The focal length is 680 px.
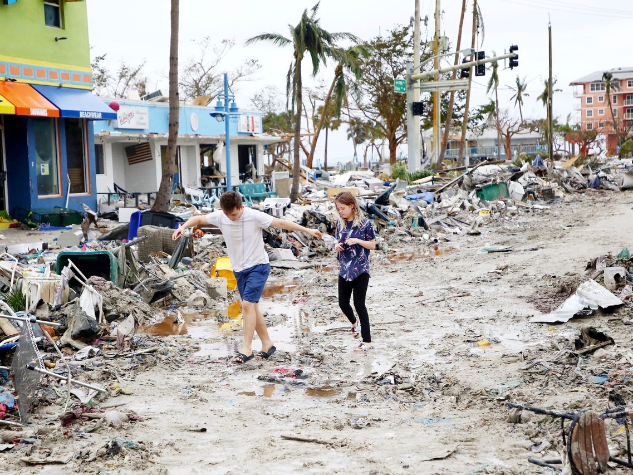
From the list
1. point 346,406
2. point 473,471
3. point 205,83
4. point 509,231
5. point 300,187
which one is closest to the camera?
point 473,471

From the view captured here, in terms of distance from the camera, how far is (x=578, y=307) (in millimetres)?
7520

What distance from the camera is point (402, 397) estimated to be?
212 inches

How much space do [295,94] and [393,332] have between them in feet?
66.7

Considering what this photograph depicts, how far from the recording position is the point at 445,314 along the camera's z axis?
855cm

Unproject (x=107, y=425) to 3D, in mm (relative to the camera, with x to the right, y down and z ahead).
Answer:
(-1428, 1280, 4672)

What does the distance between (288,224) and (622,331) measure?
3413 millimetres

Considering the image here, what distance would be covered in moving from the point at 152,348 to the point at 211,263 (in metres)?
5.66

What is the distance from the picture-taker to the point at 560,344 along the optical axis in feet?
20.8

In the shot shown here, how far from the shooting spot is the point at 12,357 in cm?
602

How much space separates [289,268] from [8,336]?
24.1 feet

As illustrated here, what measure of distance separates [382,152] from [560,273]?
207 feet

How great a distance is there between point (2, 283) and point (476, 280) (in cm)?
679

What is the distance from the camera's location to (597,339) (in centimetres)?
608

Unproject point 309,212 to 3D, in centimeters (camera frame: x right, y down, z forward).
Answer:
(-16, -61, 1671)

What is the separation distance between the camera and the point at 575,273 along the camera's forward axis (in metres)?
9.58

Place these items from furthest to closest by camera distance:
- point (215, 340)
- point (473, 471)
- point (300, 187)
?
1. point (300, 187)
2. point (215, 340)
3. point (473, 471)

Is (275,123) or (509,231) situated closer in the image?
(509,231)

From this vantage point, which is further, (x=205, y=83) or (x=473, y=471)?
(x=205, y=83)

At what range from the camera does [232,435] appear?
4563 millimetres

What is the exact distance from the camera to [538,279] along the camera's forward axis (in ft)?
32.8

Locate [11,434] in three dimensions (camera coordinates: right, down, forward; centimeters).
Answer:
(-200, 129, 452)
